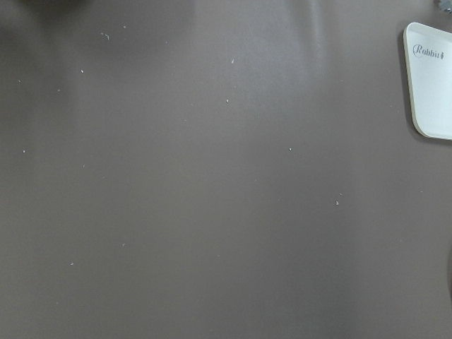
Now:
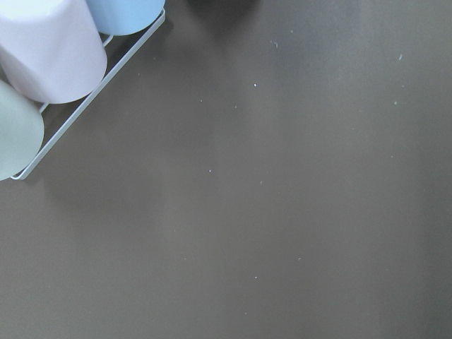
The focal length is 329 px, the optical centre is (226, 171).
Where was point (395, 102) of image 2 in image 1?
[228, 100]
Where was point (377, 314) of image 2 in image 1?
[207, 301]
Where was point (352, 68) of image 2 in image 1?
[185, 65]
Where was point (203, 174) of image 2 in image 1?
[16, 154]
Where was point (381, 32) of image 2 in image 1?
[215, 38]
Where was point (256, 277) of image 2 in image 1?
[72, 264]
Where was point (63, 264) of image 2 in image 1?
out of view
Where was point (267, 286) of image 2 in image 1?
[84, 273]
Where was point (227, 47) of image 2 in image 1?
[53, 33]
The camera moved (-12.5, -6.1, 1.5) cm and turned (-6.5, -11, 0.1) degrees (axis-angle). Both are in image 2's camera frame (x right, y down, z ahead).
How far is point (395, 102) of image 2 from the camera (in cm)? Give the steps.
Match in image 1: (228, 100)
Lens distortion: small
Without the rotation = (228, 100) rotated by (6.5, 11, -0.1) degrees = (293, 58)
Parallax in x = 293 − 395 = -102 px
Pixels from centre = 293 − 226 = 67 px
Depth = (focal length × move right − pixels from centre × move ahead) ÷ parallax = (329 × (-12.5) − 67 × 1.5) ÷ (-102) = (-4112.5 − 100.5) ÷ (-102) = -4213 ÷ (-102) = 41.3 cm
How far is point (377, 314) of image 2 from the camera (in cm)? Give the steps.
Match in image 1: (207, 301)
Lens distortion: small
Without the rotation = (207, 301) rotated by (6.5, 11, -0.1) degrees = (270, 260)
Parallax in x = 270 − 377 = -107 px
Pixels from centre = 270 − 226 = 44 px
Depth = (focal length × move right − pixels from centre × move ahead) ÷ parallax = (329 × (-12.5) − 44 × 1.5) ÷ (-107) = (-4112.5 − 66) ÷ (-107) = -4178.5 ÷ (-107) = 39.1 cm
